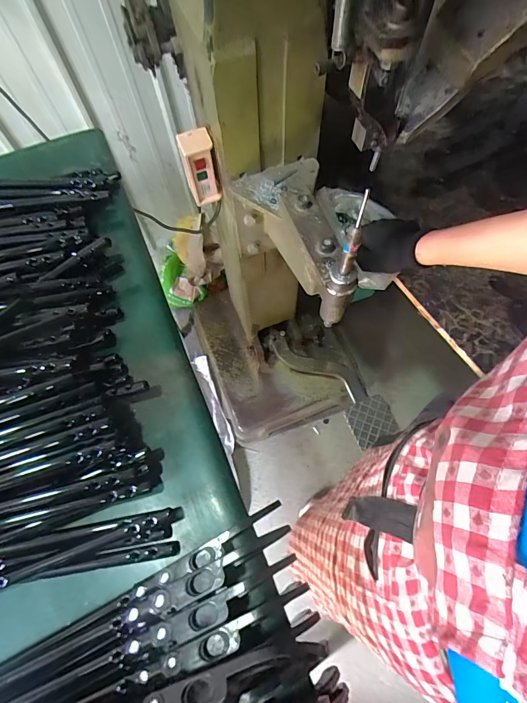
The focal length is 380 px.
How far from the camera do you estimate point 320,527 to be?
0.578 m

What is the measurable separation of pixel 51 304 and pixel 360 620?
1.765 ft

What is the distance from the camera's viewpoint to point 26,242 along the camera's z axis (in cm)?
56.5

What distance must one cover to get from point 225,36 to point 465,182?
0.502 meters

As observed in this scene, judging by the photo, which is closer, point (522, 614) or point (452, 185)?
point (522, 614)

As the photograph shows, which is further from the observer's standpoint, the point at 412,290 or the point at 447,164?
the point at 447,164

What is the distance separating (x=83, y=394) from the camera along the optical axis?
1.496 ft

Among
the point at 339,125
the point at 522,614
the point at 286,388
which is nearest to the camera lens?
the point at 522,614

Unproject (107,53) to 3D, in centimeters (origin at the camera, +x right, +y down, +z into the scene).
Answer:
(-37.0, -71.0, 89.7)

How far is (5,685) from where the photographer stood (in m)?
0.384

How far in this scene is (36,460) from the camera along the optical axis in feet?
1.399

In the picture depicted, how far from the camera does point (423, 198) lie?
695 millimetres

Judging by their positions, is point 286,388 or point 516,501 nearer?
point 516,501

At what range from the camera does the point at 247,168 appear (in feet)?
1.910

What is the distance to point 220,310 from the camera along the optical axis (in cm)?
124.9

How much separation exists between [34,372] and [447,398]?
475 millimetres

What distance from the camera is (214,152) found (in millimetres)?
573

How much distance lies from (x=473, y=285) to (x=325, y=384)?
0.636 meters

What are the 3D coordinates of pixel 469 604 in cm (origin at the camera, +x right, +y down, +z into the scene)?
(8.5, 10.4, 15.6)

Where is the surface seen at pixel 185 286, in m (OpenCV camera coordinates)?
(-0.285, -0.237, 1.371)

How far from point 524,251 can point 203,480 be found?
17.56 inches

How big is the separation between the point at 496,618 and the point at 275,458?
1.109m

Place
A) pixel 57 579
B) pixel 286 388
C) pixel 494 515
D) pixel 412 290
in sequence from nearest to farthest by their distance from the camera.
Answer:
pixel 494 515 < pixel 57 579 < pixel 412 290 < pixel 286 388
